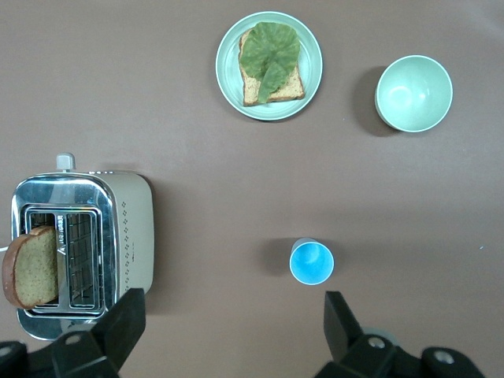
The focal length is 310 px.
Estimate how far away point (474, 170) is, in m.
0.604
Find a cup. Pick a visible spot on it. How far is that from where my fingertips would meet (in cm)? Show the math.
Where the fingertips would meet: at (235, 307), depth ≈ 16.4 cm
Cup: at (312, 260), depth ≈ 61.0 cm
Ahead = object depth - fingertip depth = 61.0 - 16.4 = 44.6 cm
Right of the fingertips ≈ 12.6 cm
Down from the fingertips ≈ 7.4 cm
Distance = sqrt(ahead^2 + right^2 + down^2) = sqrt(44.6^2 + 12.6^2 + 7.4^2) = 46.9 cm
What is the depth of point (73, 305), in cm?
45.2
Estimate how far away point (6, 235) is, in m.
0.618
